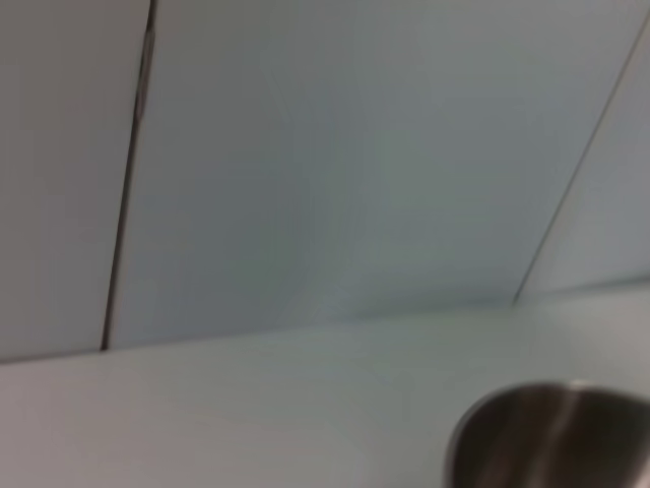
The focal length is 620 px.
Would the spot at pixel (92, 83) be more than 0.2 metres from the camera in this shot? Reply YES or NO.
YES

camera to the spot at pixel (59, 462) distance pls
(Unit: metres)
I'd estimate 0.321 metres.

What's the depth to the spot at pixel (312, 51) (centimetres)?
38.4 centimetres from the camera.

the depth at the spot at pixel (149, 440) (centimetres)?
35.2 centimetres, roughly.

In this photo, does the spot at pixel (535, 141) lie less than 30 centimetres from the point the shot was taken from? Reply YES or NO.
NO

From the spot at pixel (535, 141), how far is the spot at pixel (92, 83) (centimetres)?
It comes to 34.3 centimetres.

